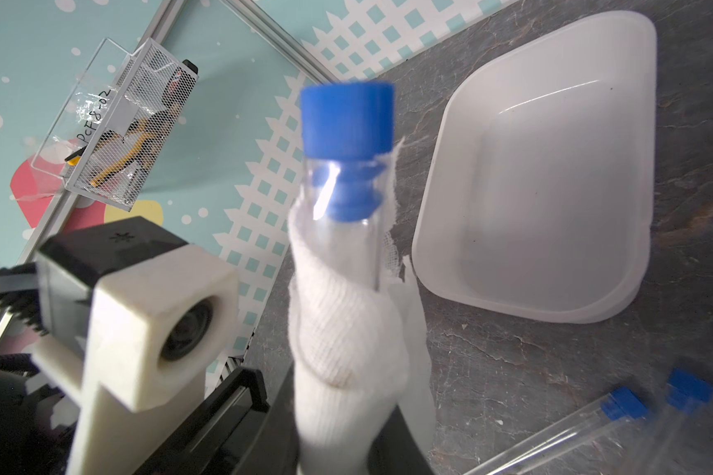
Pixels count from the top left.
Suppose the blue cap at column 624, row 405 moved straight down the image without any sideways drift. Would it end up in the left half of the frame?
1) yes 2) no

2) no

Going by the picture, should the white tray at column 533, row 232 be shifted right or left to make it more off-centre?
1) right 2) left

1) right

